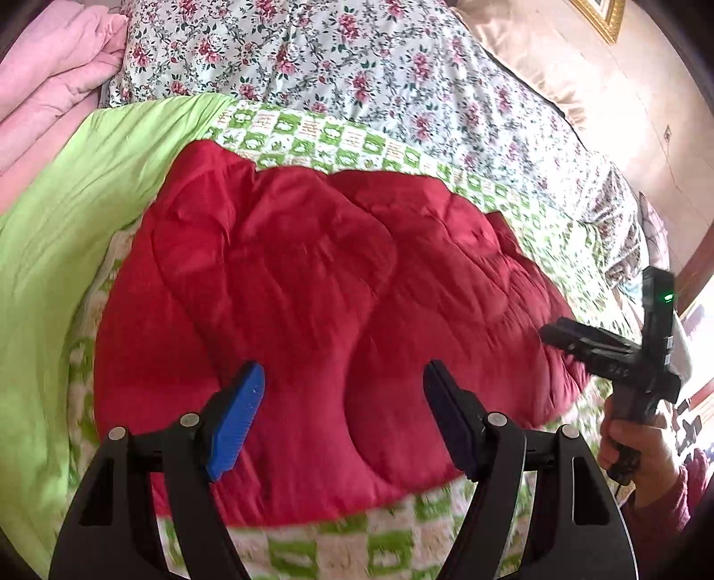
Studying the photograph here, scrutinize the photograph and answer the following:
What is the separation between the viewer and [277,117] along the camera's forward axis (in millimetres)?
391

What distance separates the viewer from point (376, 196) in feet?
0.836

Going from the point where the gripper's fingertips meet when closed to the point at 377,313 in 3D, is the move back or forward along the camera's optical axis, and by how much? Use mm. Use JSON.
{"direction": "forward", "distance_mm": 34}

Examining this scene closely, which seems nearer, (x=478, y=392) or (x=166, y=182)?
(x=478, y=392)

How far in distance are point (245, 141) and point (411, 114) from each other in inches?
12.10

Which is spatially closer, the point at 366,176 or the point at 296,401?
the point at 296,401

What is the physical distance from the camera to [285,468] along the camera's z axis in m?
0.112

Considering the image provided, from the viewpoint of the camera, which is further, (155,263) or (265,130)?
(265,130)

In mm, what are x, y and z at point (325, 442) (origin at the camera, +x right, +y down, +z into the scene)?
(-9, 75, 122)

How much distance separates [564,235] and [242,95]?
33.32 inches

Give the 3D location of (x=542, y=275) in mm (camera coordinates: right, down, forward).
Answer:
(273, -21, 306)

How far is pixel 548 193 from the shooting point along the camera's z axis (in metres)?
0.559

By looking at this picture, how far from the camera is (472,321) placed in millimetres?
181

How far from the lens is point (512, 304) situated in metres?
0.218

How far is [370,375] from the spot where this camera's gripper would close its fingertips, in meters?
0.022

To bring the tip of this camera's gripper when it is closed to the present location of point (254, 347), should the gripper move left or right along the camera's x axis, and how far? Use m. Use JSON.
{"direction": "left", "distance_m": 0.046}

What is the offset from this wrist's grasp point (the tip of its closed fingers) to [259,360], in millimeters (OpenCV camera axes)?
(-42, 0, 2)

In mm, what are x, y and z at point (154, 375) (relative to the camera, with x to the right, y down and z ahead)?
(-97, 43, 111)

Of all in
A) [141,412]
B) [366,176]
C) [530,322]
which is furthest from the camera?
[366,176]

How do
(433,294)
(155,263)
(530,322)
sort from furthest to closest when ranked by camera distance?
(530,322)
(433,294)
(155,263)

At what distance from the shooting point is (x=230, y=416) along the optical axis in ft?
0.243

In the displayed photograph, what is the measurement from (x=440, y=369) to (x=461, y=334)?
0.088 m

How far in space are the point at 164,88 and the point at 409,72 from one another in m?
0.452

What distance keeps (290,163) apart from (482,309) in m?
0.339

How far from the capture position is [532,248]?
478 millimetres

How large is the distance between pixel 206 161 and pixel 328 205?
11.6 cm

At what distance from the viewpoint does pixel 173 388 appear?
0.112m
